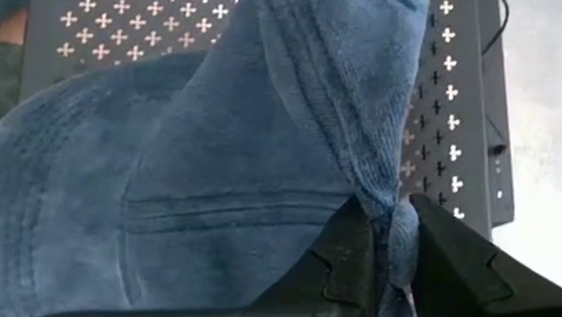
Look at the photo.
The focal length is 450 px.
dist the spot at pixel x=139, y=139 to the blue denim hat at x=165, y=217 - 0.03 m
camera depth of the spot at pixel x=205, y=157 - 0.14 m
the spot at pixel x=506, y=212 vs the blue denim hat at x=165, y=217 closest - the blue denim hat at x=165, y=217
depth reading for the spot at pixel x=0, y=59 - 0.37 m
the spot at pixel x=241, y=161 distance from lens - 0.14 m
